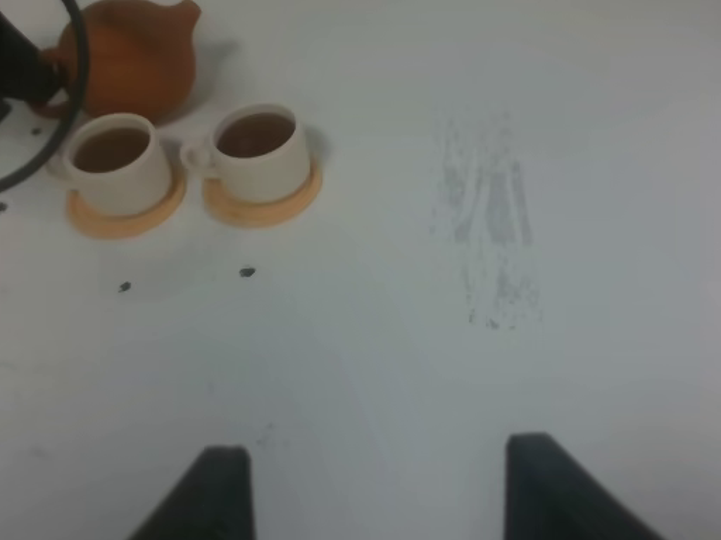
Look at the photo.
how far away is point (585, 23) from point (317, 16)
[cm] 19.3 centimeters
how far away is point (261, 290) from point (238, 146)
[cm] 9.6 centimeters
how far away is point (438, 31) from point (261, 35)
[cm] 13.1 centimeters
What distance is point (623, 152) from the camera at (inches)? 19.8 inches
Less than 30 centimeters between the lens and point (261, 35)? Nope
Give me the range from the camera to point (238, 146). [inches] 19.9 inches
